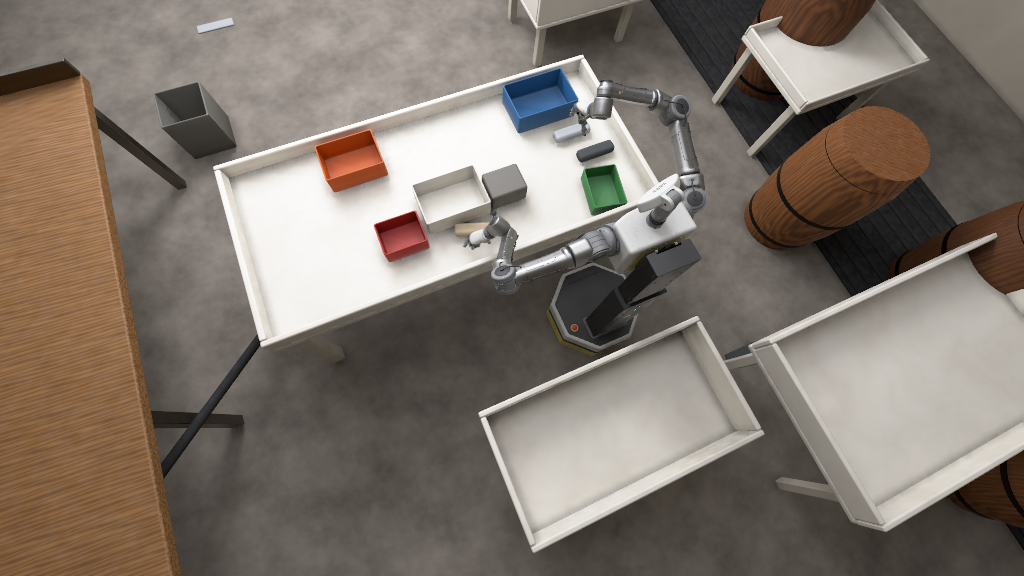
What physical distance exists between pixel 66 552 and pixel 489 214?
221.2 cm

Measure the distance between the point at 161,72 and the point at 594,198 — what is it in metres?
3.540

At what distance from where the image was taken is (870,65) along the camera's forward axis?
117.44 inches

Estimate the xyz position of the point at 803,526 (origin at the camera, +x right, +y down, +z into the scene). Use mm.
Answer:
(1766, 1445, 2609)

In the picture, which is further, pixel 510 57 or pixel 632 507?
pixel 510 57

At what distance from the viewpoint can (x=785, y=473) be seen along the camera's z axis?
8.849 ft

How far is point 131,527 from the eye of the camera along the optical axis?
1.694 metres

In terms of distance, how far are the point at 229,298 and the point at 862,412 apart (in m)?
3.777

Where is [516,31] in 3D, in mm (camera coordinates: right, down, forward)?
(38, -2192, 3679)

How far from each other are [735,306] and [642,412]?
125.6 centimetres

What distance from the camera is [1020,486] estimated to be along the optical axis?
2279mm

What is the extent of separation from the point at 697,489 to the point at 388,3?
14.472 ft

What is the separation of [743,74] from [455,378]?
10.788 ft

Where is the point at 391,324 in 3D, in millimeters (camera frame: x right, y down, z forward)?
(-796, 241, 2845)

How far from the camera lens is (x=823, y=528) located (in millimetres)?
2612

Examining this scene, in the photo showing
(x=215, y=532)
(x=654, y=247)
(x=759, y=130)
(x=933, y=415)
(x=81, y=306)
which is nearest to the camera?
(x=654, y=247)

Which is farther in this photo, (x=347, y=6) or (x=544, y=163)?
(x=347, y=6)

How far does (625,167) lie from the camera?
2404 millimetres

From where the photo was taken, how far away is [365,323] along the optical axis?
9.309 feet

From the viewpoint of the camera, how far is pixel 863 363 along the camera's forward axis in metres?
2.320

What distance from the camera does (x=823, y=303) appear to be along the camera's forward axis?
3066 millimetres

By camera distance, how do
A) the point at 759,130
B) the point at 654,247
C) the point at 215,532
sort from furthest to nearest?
the point at 759,130 > the point at 215,532 > the point at 654,247
